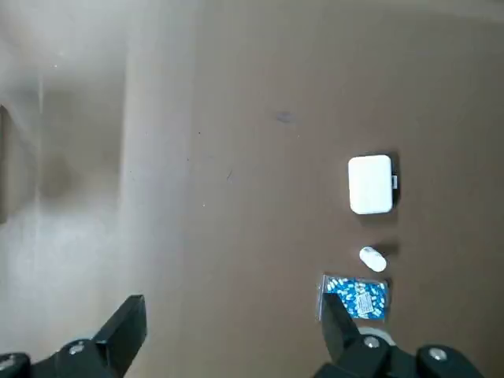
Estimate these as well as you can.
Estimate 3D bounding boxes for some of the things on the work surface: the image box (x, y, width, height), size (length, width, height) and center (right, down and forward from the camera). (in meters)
1. white rectangular box: [348, 155, 45, 59], [0.107, 0.075, 0.036], [0.224, -0.008, 0.583] m
2. small white cylinder: [359, 246, 28, 26], [0.034, 0.033, 0.055], [0.231, 0.133, 0.588] m

